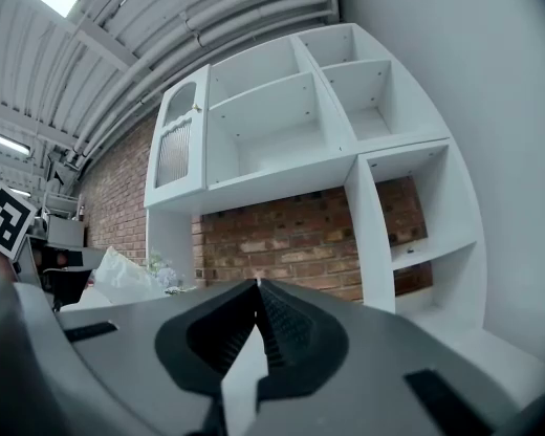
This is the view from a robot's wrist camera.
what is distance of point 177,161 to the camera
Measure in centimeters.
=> Looks like 45.8 centimeters.
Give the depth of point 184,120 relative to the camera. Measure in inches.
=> 18.4 inches or so.
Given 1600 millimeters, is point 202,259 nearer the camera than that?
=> Yes
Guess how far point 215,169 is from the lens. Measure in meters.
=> About 0.473 meters.
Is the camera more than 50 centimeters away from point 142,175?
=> Yes
